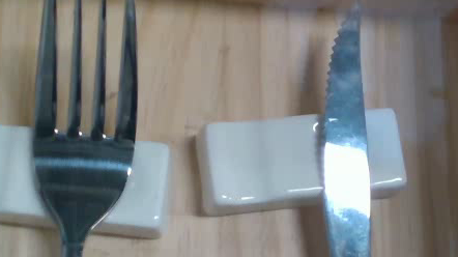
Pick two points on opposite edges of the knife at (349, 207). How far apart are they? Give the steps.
True size ~ 1.7 cm
Opposite edges: (325, 209), (370, 207)
Apparent size = sqrt((370 - 325)**2 + (209 - 207)**2) = 45 px
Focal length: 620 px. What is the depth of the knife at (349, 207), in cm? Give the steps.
Depth = focal length * true size / apparent size = 620 * 1.7 / 45 = 23.4 cm
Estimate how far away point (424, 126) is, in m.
0.26
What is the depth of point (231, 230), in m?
0.23
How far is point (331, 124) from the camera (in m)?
0.23
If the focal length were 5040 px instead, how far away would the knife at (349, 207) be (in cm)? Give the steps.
Depth = focal length * true size / apparent size = 5040 * 1.7 / 45 = 190.4 cm
